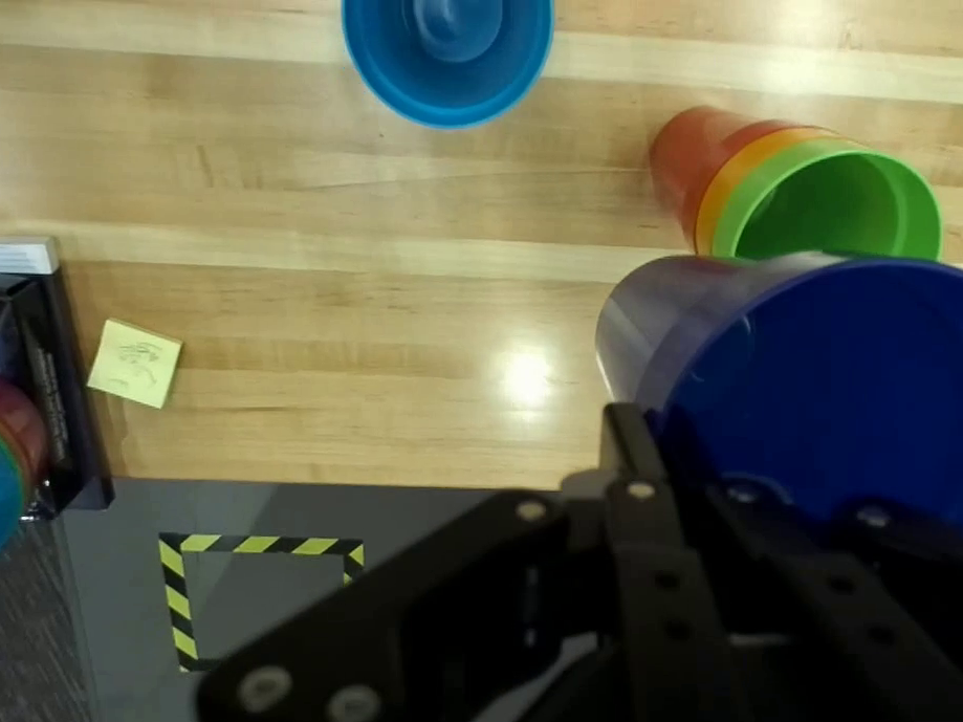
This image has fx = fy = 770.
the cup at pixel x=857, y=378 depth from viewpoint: 21.4 cm.
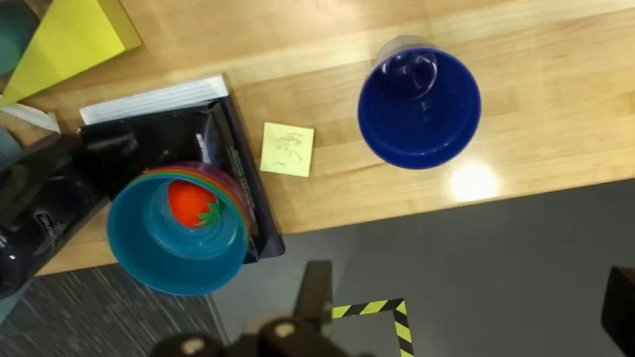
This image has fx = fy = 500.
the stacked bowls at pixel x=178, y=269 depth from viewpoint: 48.0 cm.
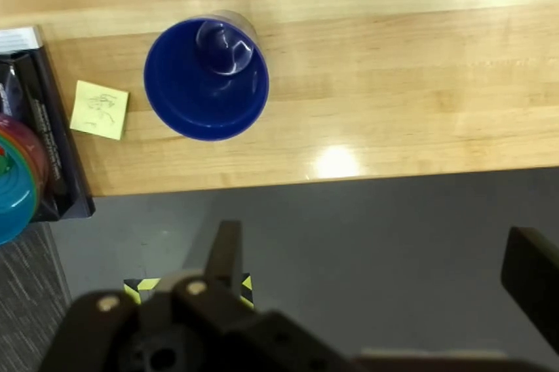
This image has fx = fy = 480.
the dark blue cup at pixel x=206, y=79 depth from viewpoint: 45.5 cm.
